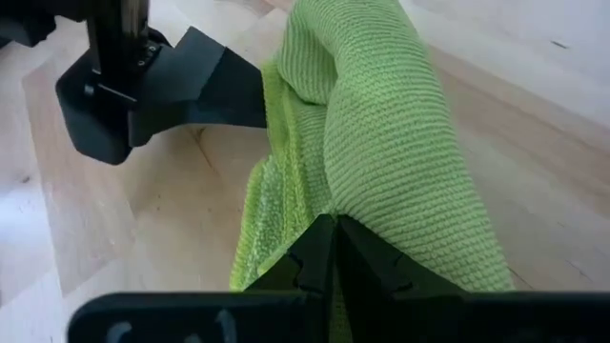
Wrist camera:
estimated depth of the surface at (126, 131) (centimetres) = 15
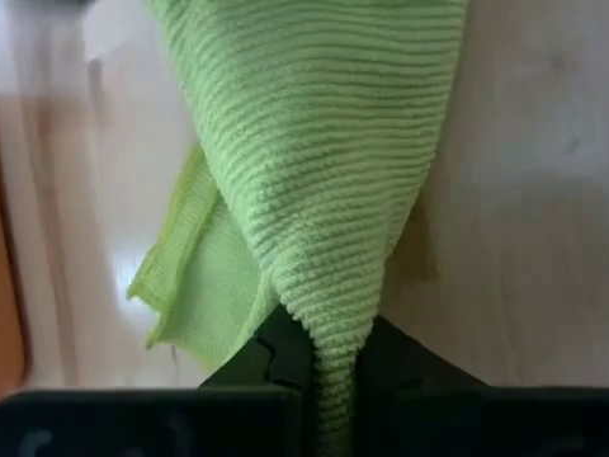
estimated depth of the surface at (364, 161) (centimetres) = 9
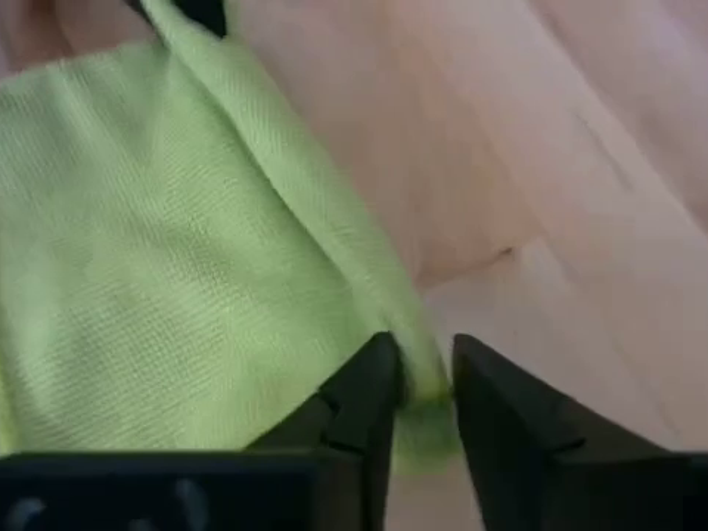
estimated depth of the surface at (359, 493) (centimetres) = 5
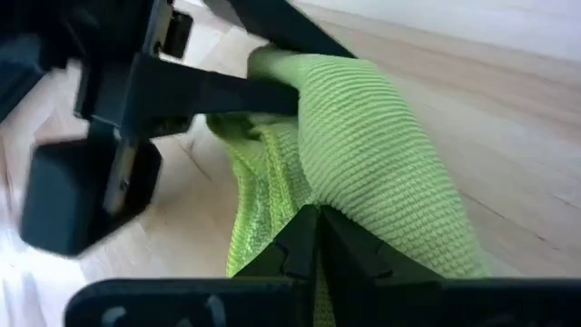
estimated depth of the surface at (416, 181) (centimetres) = 9
